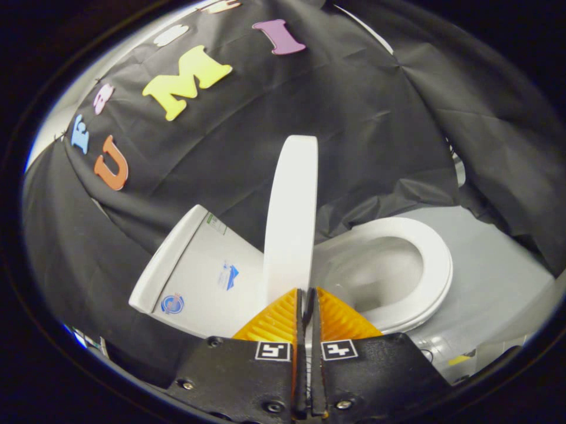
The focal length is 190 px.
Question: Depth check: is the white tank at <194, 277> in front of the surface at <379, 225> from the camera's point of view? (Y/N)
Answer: Y

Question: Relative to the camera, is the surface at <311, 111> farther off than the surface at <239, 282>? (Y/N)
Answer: Y

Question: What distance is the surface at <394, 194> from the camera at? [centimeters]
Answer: 96.7

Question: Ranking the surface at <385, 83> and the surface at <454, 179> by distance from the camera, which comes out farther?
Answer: surface at <454, 179>

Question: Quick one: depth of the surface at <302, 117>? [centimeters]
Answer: 78.4

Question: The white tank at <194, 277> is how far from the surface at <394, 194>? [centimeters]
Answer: 107.6

